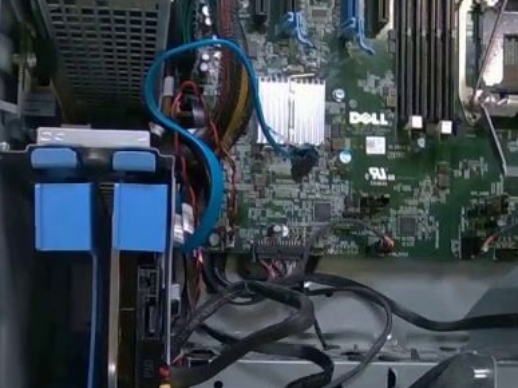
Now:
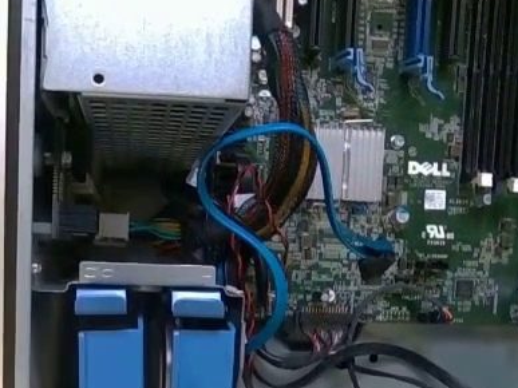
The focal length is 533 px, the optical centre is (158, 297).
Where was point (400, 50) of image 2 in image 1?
[338, 17]
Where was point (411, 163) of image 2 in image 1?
[352, 114]
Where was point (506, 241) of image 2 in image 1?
[443, 182]
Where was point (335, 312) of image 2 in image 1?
[288, 245]
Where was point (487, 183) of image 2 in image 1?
[418, 125]
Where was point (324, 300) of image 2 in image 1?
[278, 234]
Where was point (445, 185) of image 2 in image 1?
[383, 132]
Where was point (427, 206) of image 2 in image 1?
[369, 151]
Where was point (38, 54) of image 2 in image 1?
out of view
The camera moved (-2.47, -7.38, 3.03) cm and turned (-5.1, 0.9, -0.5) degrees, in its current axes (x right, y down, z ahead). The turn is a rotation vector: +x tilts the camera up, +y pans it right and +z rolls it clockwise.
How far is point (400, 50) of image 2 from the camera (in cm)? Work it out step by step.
Same point in image 1: (338, 17)
Lens distortion: small
With the camera's turn undone = (338, 17) rotated by (5.1, -0.9, 0.5) degrees = (341, -43)
Shift in y = -43 - 50 = -93 px
Pixels from centre = -43 - 297 = -340 px
Depth = (focal length × move down - pixels from centre × move ahead) / shift = (533 × (-7.38) - (-340) × 3.03) / (-93) = (-3933.54 - (-1030.2)) / (-93) = -2903.34 / (-93) = 31.2 cm
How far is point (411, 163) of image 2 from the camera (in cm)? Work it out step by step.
Same point in image 1: (352, 114)
Lens distortion: small
With the camera's turn undone = (352, 114) rotated by (5.1, -0.9, 0.5) degrees = (351, 62)
Shift in y = 62 - 163 = -101 px
Pixels from centre = 62 - 297 = -235 px
Depth = (focal length × move down - pixels from centre × move ahead) / shift = (533 × (-7.38) - (-235) × 3.03) / (-101) = (-3933.54 - (-712.05)) / (-101) = -3221.49 / (-101) = 31.9 cm
